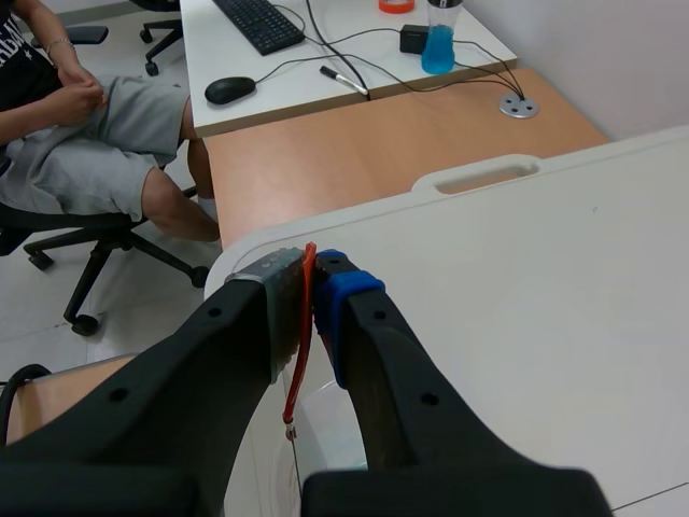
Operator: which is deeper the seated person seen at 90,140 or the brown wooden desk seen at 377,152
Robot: I think the seated person.
